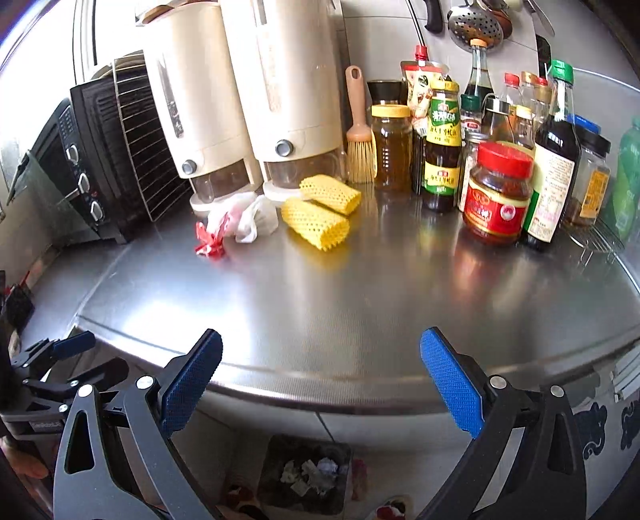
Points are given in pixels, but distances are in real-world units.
Report the point-to-point distance between pixel column 305, row 71 and pixel column 273, row 255. -> ~25.4 centimetres
Order pixel column 186, row 338 and pixel column 305, row 71 by distance to the camera: which is closest? -> Pixel column 186, row 338
In this image, which is closer: pixel column 277, row 64 or pixel column 215, row 109? -> Pixel column 277, row 64
How far off is pixel column 292, row 158 from whoever took this picture? -> ~33.8 centimetres
Pixel column 213, row 453 and pixel column 277, row 64: distance? -> ~96.4 centimetres
How far does the camera sit from pixel column 213, row 453? -> ~55.3 centimetres
Taking depth into account, what's the distance between pixel column 186, row 338 and pixel column 215, row 109? -> ~34.3 centimetres
